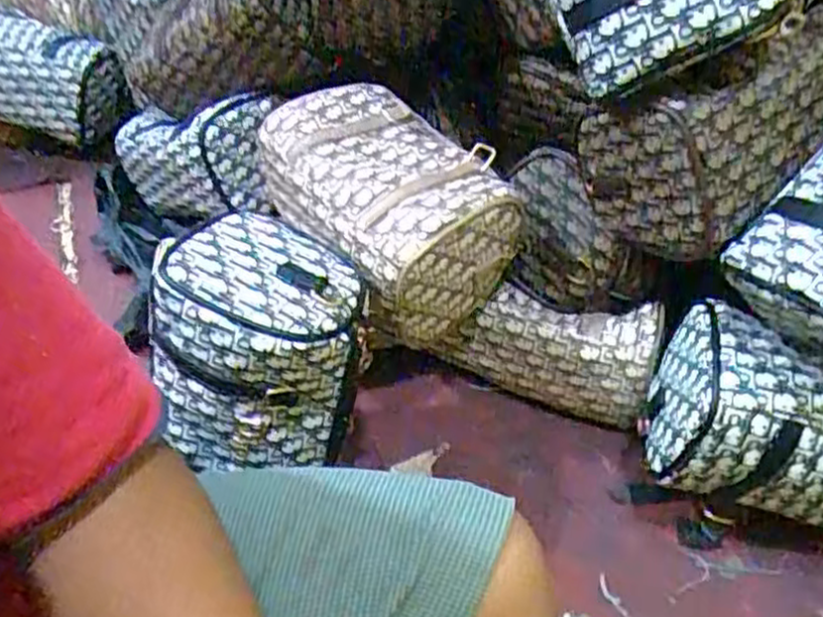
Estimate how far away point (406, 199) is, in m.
0.617
